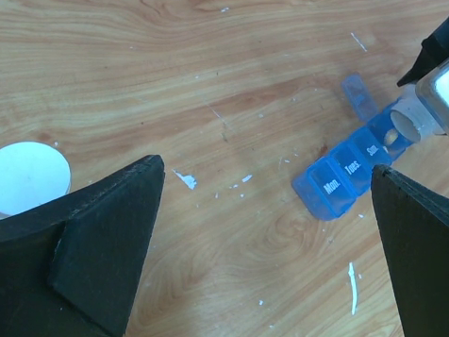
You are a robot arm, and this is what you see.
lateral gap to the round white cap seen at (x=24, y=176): 0.120 metres left
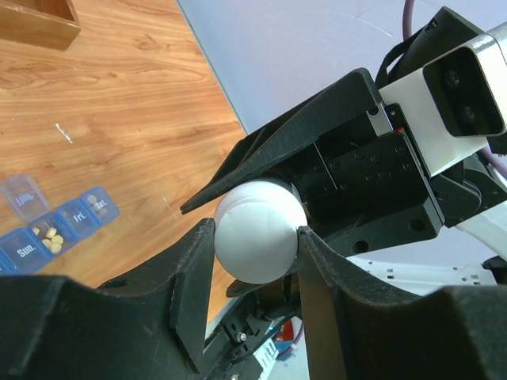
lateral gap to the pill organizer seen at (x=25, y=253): 0.199 metres left
